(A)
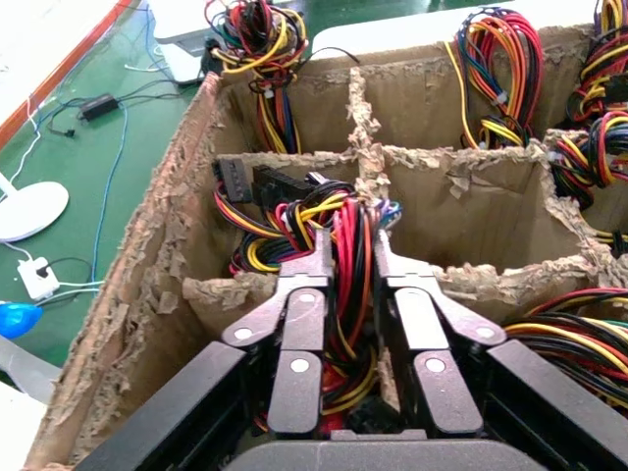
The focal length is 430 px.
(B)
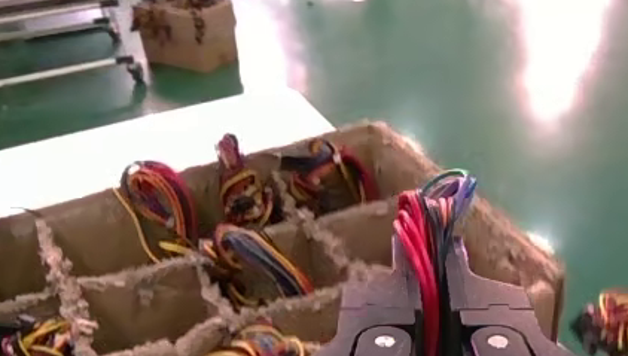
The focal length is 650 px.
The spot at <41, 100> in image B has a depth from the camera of 343 cm.
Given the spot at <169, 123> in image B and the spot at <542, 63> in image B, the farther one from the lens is the spot at <542, 63> in image B.
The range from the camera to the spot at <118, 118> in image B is 320 cm.
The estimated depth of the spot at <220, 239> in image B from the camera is 45 cm.
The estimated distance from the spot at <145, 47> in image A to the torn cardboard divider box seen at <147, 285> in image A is 368 cm.
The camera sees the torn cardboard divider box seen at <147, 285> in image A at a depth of 19 cm.
